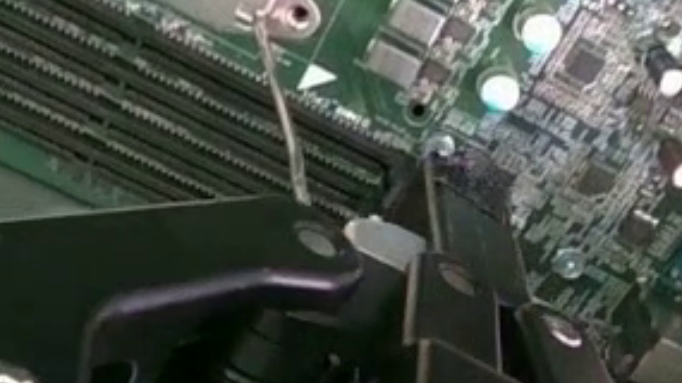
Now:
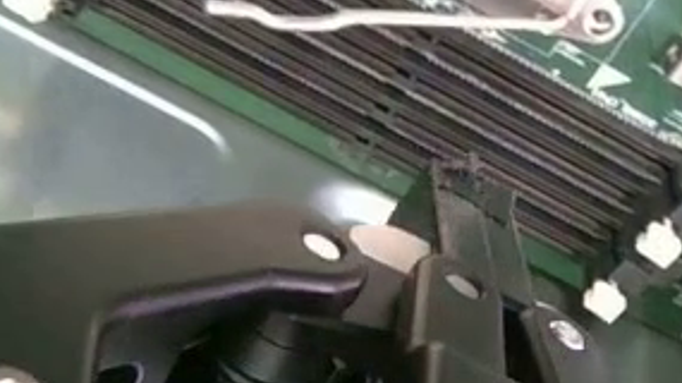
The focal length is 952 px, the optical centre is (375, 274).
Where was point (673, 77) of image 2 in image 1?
[377, 71]
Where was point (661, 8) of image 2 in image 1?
[355, 2]
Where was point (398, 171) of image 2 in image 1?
[123, 189]
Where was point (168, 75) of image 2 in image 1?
out of view
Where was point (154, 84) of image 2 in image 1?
out of view
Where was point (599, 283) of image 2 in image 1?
hidden
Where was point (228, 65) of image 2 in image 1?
out of view
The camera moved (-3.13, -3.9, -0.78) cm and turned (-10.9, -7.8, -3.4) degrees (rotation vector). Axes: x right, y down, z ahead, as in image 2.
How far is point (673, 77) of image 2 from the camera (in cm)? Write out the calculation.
In image 1: (377, 71)
Lens distortion: small
With the camera's turn undone = (377, 71) rotated by (10.9, 7.8, 3.4) degrees = (531, -128)
Shift in y = -128 − 77 = -205 px
Pixels from centre = -128 − 274 = -402 px
Depth = (focal length × move down − pixels from centre × move ahead) ÷ shift = (952 × (-3.9) − (-402) × (-0.78)) ÷ (-205) = (-3712.8 − 313.56) ÷ (-205) = -4026.36 ÷ (-205) = 19.6 cm
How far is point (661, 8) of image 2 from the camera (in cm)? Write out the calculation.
In image 1: (355, 2)
Lens distortion: small
With the camera's turn undone = (355, 2) rotated by (10.9, 7.8, 3.4) degrees = (512, -208)
Shift in y = -208 − 8 = -216 px
Pixels from centre = -208 − 274 = -482 px
Depth = (focal length × move down − pixels from centre × move ahead) ÷ shift = (952 × (-3.9) − (-482) × (-0.78)) ÷ (-216) = (-3712.8 − 375.96) ÷ (-216) = -4088.76 ÷ (-216) = 18.9 cm
